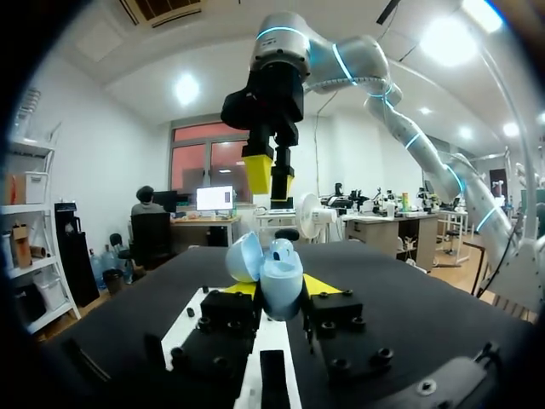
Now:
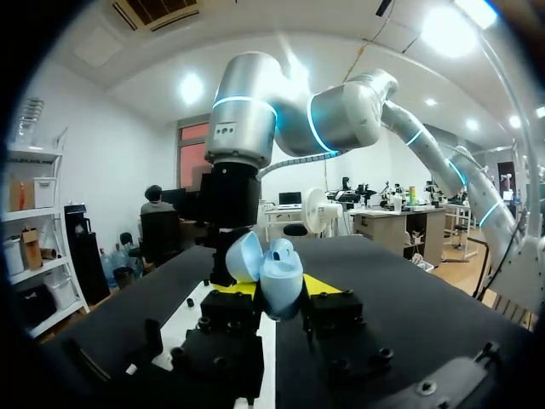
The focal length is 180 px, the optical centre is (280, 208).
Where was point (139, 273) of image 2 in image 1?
[128, 275]
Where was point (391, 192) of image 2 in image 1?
[383, 199]
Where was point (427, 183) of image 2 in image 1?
[420, 190]
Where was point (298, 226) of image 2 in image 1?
[290, 231]
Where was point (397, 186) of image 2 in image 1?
[389, 192]
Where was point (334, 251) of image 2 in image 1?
[334, 256]
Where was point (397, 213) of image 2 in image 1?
[390, 219]
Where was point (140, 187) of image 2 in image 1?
[131, 187]
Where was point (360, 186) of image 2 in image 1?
[353, 192]
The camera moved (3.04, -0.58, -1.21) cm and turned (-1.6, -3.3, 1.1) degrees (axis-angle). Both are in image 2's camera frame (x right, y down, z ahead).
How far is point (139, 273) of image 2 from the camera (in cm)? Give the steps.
Same point in image 1: (128, 275)
Lens distortion: too large to triangulate
Depth by eye ≈ 156.1 cm
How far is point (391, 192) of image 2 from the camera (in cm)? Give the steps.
Same point in image 1: (383, 199)
Lens distortion: too large to triangulate
Depth by eye ≈ 212.8 cm
